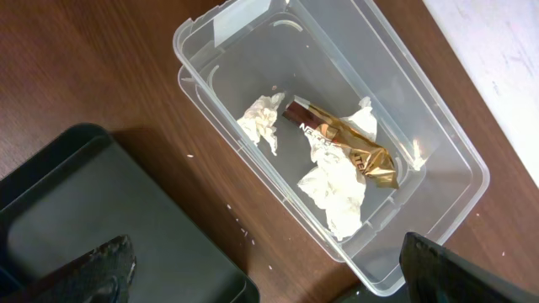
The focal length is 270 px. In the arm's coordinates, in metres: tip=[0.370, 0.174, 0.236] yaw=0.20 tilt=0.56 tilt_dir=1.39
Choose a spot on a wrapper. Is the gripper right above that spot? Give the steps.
Wrapper: pixel (354, 151)
Where the gripper would land: (224, 190)
Error right in the picture ≈ 0.151 m
Error up in the picture ≈ 0.048 m
Picture right, in the arm's axes = (cos(yaw), sin(yaw)) = (cos(0.20), sin(0.20)) = (0.980, 0.199)
Picture up, in the arm's axes = (-sin(yaw), cos(yaw)) = (-0.199, 0.980)
Move = error right * picture right + error up * picture up = 0.151 * (0.980, 0.199) + 0.048 * (-0.199, 0.980) = (0.138, 0.077) m
Goal = tip + move = (0.370, 0.174) + (0.138, 0.077) = (0.508, 0.251) m
Distance to move = sqrt(0.138^2 + 0.077^2) = 0.158 m
Lined up (within 0.02 m)? 0.158 >= 0.02, so no
